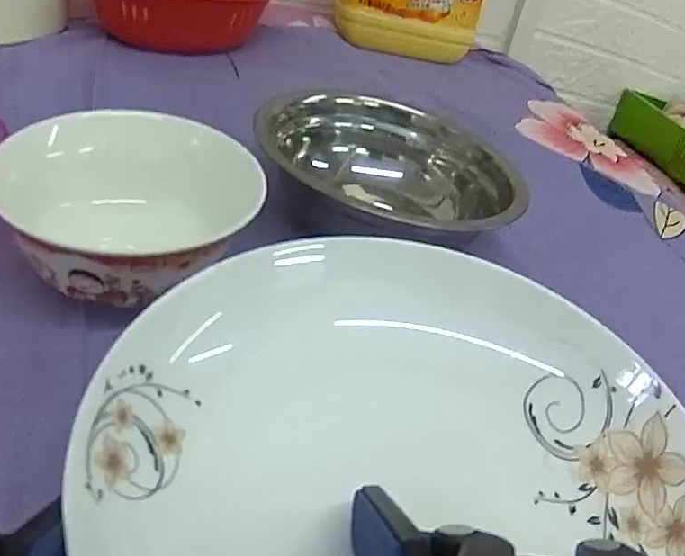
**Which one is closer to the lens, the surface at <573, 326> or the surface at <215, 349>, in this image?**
The surface at <215, 349>

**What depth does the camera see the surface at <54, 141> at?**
27.4 cm

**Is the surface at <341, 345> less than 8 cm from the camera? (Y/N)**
N

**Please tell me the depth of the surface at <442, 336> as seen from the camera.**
20.6 cm

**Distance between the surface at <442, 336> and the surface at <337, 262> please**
4.0 cm

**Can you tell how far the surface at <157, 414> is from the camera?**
15.7 cm

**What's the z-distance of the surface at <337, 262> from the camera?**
19.9 cm

